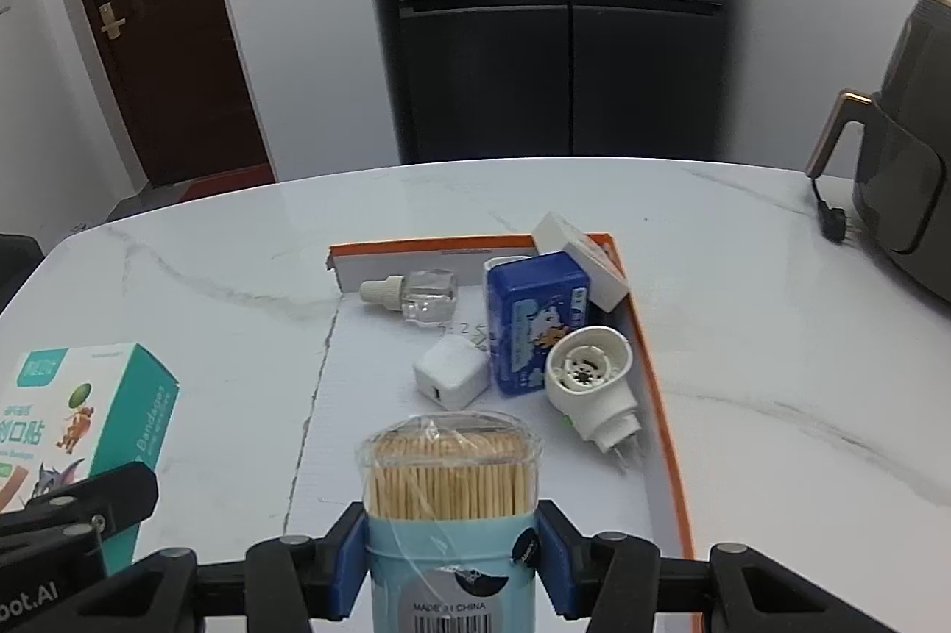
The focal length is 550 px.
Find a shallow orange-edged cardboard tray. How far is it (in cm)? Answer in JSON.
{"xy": [662, 427], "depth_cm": 29.5}
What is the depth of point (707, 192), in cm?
54.0
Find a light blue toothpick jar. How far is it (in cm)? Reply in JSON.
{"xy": [453, 530], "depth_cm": 11.5}
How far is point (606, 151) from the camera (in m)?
1.334
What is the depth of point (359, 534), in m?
0.120
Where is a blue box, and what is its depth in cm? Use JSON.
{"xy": [534, 324], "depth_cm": 33.1}
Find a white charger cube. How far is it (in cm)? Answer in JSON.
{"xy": [453, 372], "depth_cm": 35.7}
